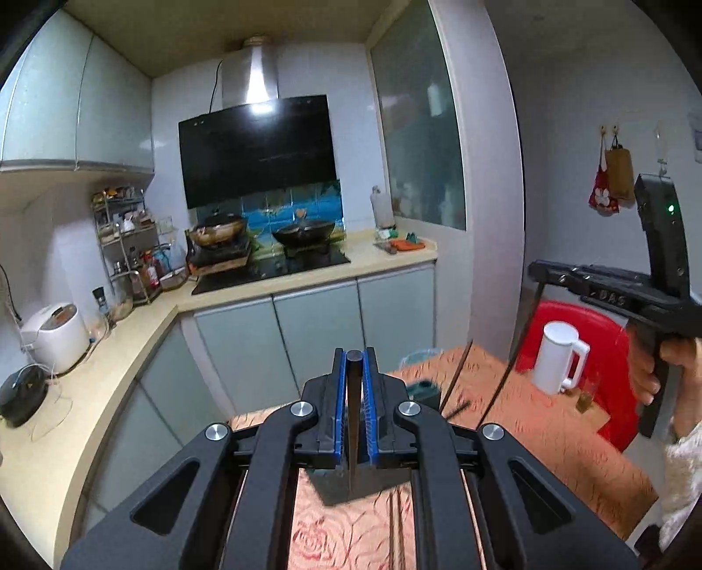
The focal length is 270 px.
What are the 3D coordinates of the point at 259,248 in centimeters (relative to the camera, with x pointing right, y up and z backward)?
(-54.0, 25.3, -153.6)

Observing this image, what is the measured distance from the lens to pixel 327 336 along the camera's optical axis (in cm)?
120.9

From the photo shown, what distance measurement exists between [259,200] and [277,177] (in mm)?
201

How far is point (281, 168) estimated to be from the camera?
51.35 inches

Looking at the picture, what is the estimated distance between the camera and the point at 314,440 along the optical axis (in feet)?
0.22

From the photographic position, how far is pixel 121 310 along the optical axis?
2.894 ft

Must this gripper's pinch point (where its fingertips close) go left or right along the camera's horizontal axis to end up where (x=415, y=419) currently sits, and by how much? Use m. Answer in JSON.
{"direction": "right", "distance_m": 0.019}

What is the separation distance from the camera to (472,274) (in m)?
0.97

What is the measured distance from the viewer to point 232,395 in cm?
119.8

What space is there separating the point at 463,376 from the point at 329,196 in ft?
4.21

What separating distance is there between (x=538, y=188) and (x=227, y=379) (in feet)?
8.31

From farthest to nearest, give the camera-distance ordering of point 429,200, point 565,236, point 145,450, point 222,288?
point 565,236 → point 429,200 → point 222,288 → point 145,450

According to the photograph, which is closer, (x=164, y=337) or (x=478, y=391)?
(x=478, y=391)

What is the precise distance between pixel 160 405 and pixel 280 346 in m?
0.60

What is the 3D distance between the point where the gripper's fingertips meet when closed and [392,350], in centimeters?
125.0

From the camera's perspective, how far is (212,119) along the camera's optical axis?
109.3 centimetres

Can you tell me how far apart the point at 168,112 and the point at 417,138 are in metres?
1.46

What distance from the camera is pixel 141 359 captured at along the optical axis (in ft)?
2.05

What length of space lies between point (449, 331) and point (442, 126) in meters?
0.92

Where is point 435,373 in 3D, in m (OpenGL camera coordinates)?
(0.204, -0.199, -0.605)

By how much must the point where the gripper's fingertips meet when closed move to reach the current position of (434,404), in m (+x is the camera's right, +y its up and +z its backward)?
(0.121, -0.129, -0.221)

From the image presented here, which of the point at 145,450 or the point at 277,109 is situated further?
the point at 277,109

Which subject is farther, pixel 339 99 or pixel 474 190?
pixel 339 99

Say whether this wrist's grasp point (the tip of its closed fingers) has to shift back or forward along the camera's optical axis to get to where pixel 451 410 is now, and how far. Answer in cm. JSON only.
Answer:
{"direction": "forward", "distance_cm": 35.8}

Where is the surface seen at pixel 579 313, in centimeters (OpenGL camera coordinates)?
(82.5, -8.2, -71.1)

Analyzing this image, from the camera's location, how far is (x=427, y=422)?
69mm

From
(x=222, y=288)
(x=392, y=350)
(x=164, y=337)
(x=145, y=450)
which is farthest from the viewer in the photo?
(x=392, y=350)
